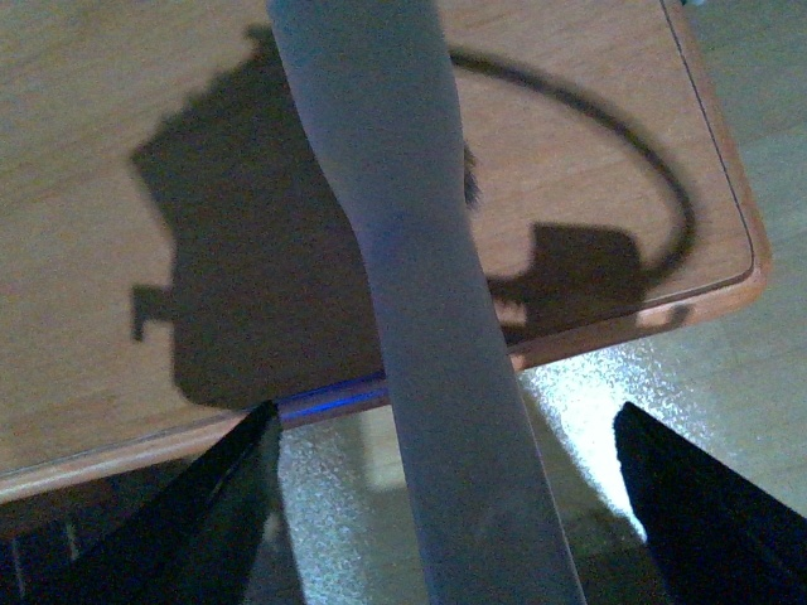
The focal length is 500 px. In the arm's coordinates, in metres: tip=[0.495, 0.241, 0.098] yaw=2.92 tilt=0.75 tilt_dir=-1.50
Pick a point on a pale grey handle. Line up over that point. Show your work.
Pale grey handle: pixel (404, 228)
Spot straight below the gripper: (443, 420)
Gap right in the image ~ -0.005 m
Gap up in the image ~ 0.038 m
Image right, in the arm's axes = (cos(yaw), sin(yaw)) = (cos(2.92), sin(2.92)) = (-0.976, 0.220)
Image up, in the arm's axes = (-sin(yaw), cos(yaw)) = (-0.220, -0.976)
Move = gap right * image right + gap up * image up = -0.005 * (-0.976, 0.220) + 0.038 * (-0.220, -0.976) = (-0.003, -0.038) m
New position = tip + move = (0.495, 0.241) + (-0.003, -0.038) = (0.492, 0.203) m
Distance to move = sqrt((-0.003)**2 + (-0.038)**2) = 0.038 m
Lined up already (within 0.02 m)? 0.038 >= 0.02, so no
